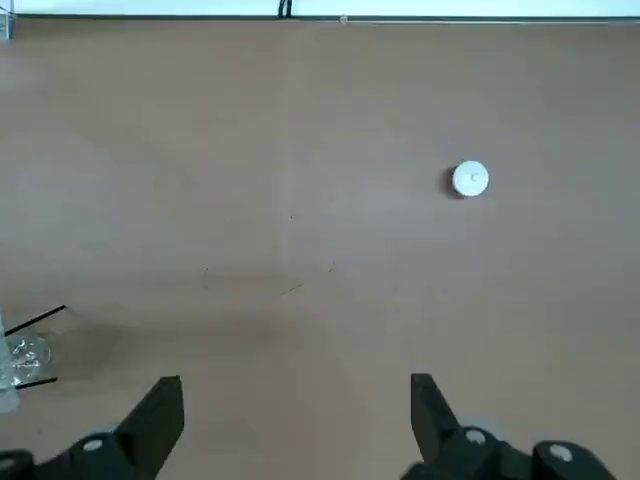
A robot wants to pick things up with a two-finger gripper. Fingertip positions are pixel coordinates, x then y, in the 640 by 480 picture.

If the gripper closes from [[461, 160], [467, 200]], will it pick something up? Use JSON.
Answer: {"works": true}

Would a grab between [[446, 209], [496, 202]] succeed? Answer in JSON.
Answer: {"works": false, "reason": "slips"}

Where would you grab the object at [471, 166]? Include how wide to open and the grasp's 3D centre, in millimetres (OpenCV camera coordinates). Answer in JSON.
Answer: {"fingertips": [[456, 159], [472, 202]], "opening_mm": 70, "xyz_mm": [218, -93, 589]}

